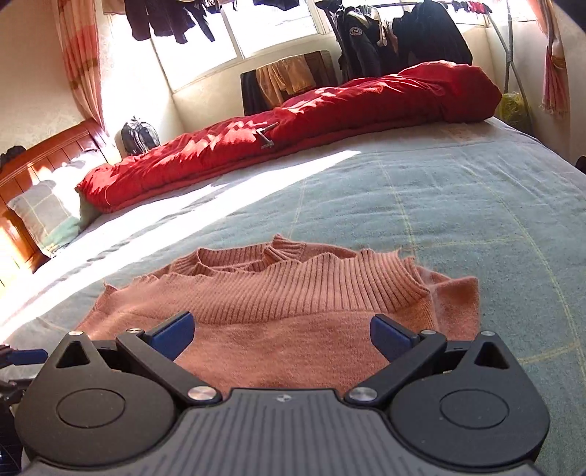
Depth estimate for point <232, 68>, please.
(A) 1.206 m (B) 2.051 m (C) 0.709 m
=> B
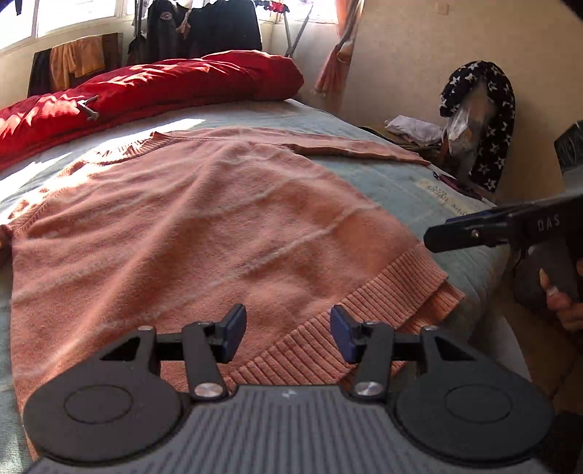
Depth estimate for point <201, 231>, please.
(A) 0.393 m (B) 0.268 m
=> B
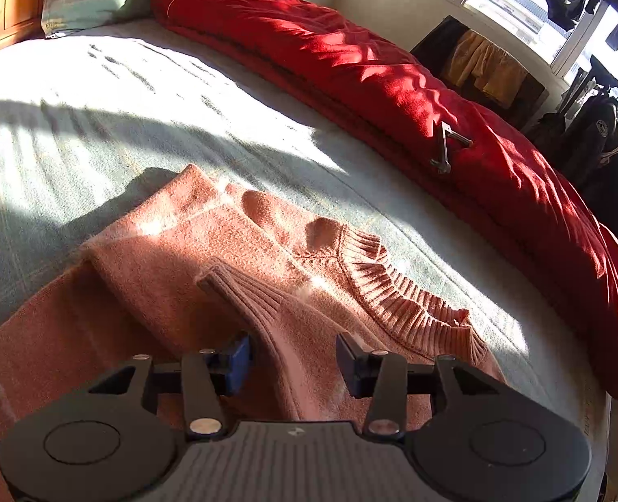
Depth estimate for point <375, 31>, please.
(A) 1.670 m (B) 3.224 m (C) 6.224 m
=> A
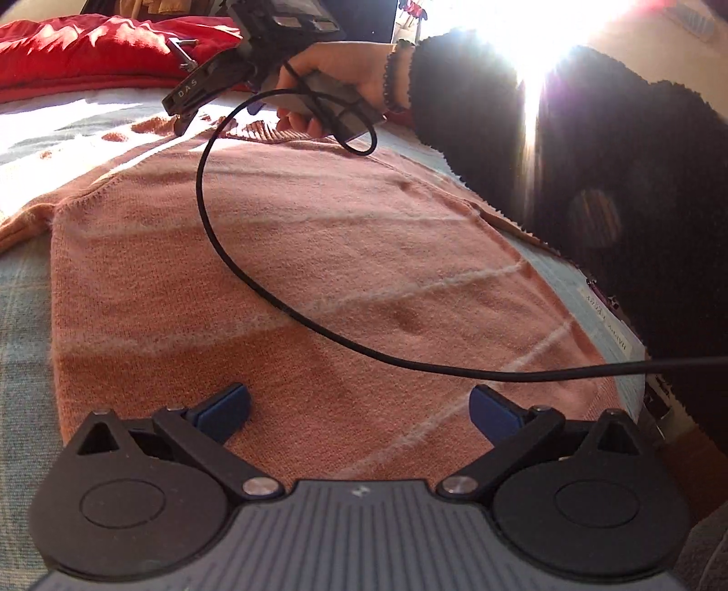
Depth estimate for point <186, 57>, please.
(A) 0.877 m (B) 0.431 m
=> B
